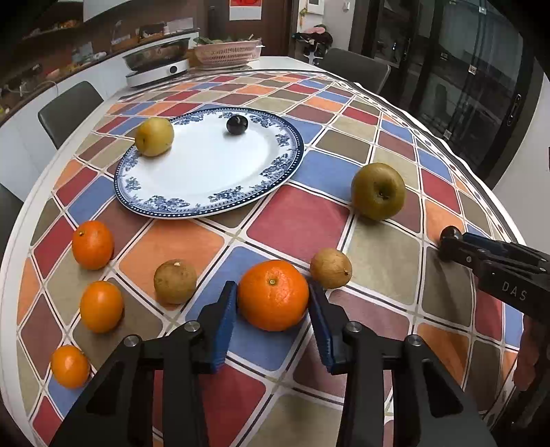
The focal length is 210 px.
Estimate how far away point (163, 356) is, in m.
0.063
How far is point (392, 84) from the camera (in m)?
1.158
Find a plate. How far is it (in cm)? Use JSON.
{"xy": [265, 189], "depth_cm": 16.9}
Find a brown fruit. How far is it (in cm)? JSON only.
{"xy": [331, 268], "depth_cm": 12.1}
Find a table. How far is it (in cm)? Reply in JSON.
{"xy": [385, 275], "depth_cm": 14.3}
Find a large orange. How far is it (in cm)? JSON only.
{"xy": [273, 295], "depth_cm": 10.0}
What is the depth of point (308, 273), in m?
0.143
